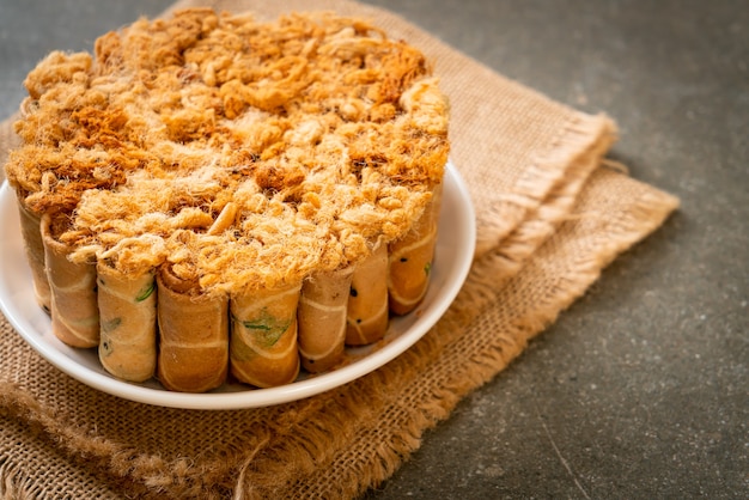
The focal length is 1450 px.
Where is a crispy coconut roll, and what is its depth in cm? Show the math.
Position in the image: (69, 288)
Edge pixels: (48, 214), (85, 346)
Size in the image = sqrt((85 - 48)^2 + (346 - 214)^2) = 137 px
Actual size ≈ 4.6 cm
Distance from the camera = focal length * actual size / size in the image = 1450 * 4.6 / 137 = 48.7 cm
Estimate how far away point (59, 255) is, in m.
0.475
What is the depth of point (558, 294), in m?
0.578
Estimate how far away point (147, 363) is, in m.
0.497
